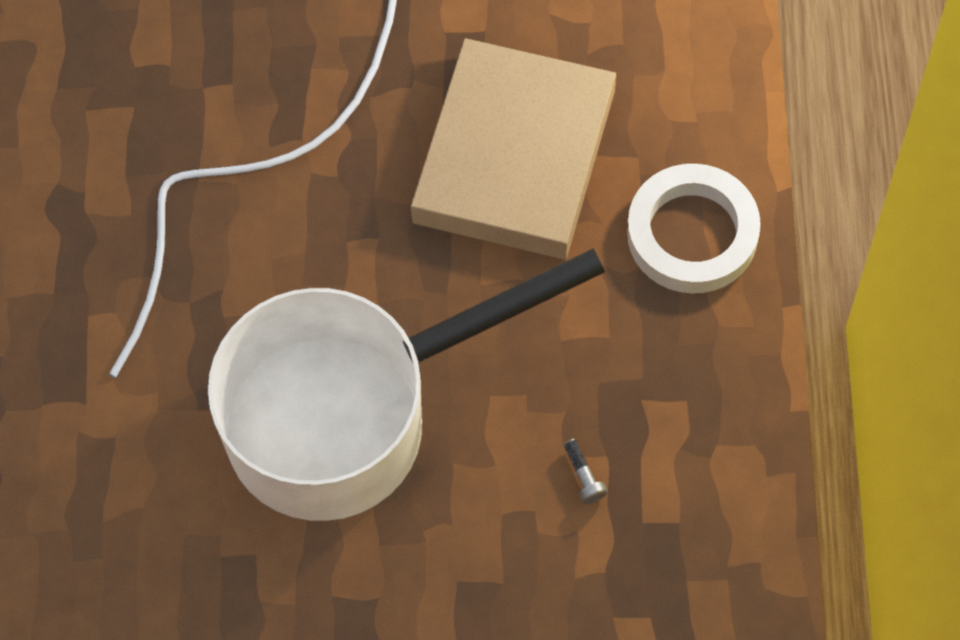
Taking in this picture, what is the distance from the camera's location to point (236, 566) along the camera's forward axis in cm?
192.3

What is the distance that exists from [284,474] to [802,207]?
1316 millimetres

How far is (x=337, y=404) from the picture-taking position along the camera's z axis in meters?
1.98

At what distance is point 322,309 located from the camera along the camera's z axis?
1947mm

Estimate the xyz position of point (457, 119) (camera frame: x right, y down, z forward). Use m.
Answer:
(-0.020, -0.175, 2.049)

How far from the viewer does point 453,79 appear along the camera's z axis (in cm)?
206.6

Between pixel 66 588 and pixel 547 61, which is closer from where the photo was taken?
pixel 66 588

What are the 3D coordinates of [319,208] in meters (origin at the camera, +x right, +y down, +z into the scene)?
(-0.140, -0.097, 2.054)

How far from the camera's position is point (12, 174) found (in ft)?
6.80

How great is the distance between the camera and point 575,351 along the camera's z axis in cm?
199.5

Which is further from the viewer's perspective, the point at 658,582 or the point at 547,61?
the point at 547,61

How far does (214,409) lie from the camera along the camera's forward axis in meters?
1.88

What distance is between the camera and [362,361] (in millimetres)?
1990

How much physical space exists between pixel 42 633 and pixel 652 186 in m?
0.64

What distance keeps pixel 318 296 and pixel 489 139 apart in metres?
0.23

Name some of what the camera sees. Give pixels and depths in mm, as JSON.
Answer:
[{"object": "bolt", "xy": [584, 475], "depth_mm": 1932}]

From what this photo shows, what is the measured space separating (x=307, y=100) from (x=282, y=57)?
5.0 cm
